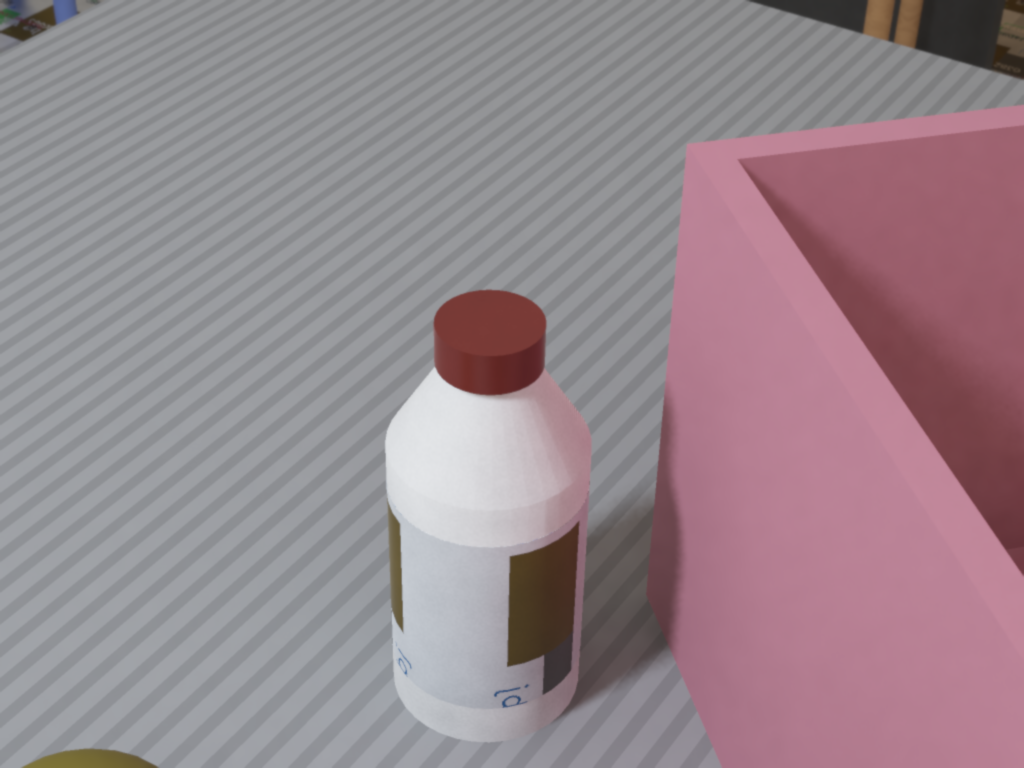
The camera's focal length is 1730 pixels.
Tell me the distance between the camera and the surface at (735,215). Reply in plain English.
The camera depth at the surface at (735,215) is 437 mm.

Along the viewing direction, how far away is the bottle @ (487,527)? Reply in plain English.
The z-distance from the camera to the bottle @ (487,527) is 466 mm.

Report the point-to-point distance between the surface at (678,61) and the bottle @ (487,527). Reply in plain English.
As the crow flies, the surface at (678,61) to the bottle @ (487,527) is 457 mm.

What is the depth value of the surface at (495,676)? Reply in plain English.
Relative to the camera, the surface at (495,676) sits at a depth of 502 mm.

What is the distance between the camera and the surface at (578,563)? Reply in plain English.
The surface at (578,563) appears at a camera distance of 497 mm.

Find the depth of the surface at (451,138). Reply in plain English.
The camera depth at the surface at (451,138) is 802 mm.

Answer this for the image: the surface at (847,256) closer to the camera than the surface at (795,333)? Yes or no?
no

